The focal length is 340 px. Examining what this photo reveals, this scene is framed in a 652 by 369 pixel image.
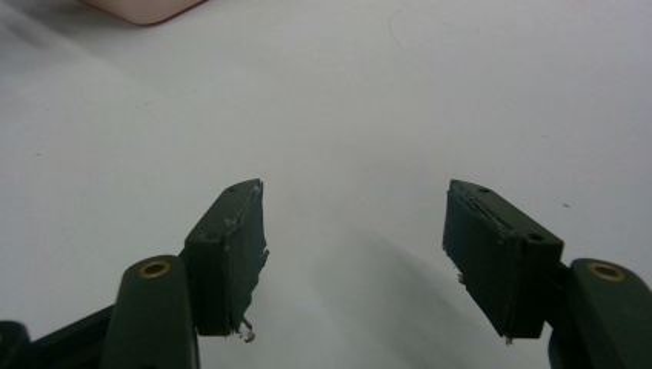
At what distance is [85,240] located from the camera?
14.3 cm

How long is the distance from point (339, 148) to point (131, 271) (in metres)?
0.115

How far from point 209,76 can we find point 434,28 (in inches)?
6.06

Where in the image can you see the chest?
(142,8)

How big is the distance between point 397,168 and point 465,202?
0.226 feet

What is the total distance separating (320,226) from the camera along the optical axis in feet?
0.452

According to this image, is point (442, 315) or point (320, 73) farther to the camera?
point (320, 73)

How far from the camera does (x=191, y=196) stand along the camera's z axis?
153 millimetres

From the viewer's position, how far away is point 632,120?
0.160 meters

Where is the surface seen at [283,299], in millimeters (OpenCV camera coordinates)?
(-15, 41, 121)

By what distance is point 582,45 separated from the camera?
0.202 meters

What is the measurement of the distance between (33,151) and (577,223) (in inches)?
10.49

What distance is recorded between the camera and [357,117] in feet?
0.581

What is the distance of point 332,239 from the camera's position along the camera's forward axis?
13.4 centimetres

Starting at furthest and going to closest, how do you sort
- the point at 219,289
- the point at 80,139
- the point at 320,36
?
the point at 320,36
the point at 80,139
the point at 219,289

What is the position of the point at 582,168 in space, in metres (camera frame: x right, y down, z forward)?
(0.112, -0.007, 0.145)

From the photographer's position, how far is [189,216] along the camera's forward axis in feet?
0.480

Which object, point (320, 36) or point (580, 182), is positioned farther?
point (320, 36)
